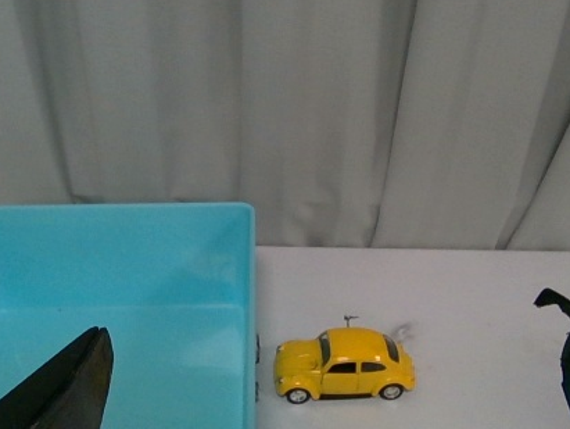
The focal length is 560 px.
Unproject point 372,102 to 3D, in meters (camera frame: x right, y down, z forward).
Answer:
(0.075, -0.097, 0.478)

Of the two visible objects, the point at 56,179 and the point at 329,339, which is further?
the point at 56,179

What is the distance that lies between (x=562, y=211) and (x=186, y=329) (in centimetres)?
38.3

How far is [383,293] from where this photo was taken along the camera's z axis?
1.703 feet

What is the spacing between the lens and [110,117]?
48.0cm

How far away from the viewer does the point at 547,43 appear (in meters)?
0.444

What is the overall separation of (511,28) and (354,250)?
256 millimetres

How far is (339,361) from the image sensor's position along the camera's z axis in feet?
1.294

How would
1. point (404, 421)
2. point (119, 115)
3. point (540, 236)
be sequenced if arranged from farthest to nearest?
point (540, 236) > point (119, 115) > point (404, 421)

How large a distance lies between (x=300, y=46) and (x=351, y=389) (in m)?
0.268

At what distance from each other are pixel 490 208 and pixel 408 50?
191 millimetres

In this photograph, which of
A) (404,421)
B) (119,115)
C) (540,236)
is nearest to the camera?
(404,421)

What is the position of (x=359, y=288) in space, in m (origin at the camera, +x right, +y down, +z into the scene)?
(0.071, 0.070, 0.526)

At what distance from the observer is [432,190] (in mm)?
532

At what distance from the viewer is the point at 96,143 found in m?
0.501

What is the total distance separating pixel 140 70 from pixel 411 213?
287mm

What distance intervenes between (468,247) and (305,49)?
278 millimetres

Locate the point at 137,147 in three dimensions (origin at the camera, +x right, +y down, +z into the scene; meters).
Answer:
(-0.133, -0.060, 0.498)

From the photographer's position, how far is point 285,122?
48.4 centimetres

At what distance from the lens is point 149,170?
0.513 meters

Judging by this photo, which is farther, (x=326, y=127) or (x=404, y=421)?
(x=326, y=127)

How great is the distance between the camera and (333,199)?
54.0 cm
